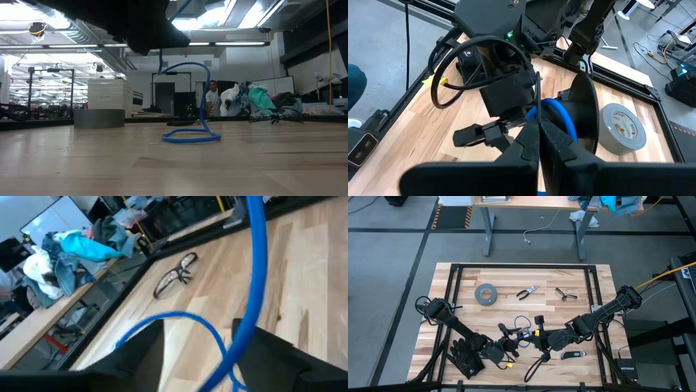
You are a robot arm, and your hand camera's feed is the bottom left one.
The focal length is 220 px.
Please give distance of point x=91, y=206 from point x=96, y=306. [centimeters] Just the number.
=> 225
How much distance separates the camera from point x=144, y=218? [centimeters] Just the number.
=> 222
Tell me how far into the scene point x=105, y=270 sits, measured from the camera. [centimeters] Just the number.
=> 134
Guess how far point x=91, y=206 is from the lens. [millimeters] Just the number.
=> 4383
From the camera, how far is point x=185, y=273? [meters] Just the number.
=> 0.52
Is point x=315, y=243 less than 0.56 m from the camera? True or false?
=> True
